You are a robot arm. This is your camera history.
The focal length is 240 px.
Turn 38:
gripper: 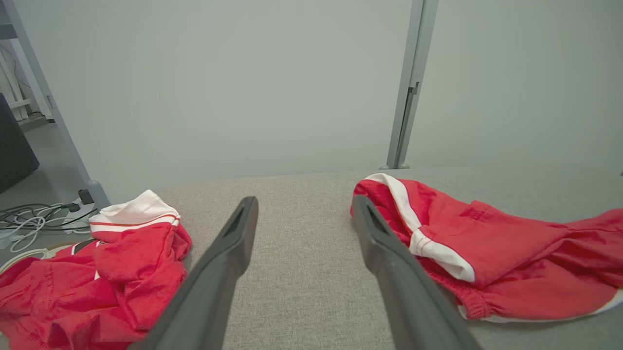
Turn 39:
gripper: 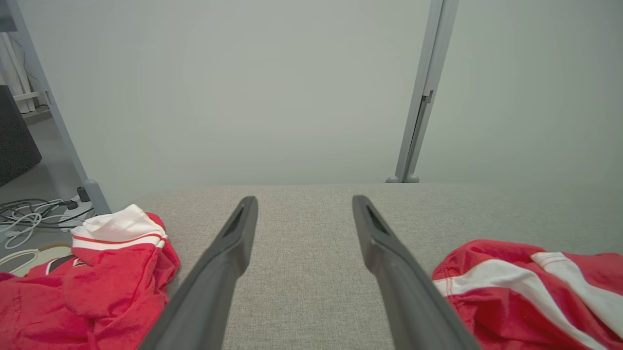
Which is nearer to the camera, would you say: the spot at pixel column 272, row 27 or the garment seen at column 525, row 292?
Closer: the garment seen at column 525, row 292
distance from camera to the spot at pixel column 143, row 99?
Roughly 607 millimetres from the viewpoint.
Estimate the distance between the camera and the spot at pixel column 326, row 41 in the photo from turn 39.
That's 574 millimetres.
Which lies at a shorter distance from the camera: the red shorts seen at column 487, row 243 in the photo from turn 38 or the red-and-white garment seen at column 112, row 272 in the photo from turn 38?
Going with the red-and-white garment.
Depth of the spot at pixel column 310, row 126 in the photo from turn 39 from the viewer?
It's about 673 millimetres away.
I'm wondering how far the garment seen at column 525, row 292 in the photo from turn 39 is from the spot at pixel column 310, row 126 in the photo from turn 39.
Best guess: 579 millimetres.
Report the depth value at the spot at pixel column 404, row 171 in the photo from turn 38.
It's about 487 millimetres away.
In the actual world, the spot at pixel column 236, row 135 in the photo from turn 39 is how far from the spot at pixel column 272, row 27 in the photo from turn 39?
Looks like 285 millimetres.
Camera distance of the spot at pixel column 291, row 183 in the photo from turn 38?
Its depth is about 449 millimetres.
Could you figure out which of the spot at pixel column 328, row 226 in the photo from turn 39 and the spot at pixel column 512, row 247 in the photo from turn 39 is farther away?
The spot at pixel column 328, row 226 in the photo from turn 39 sits farther back.
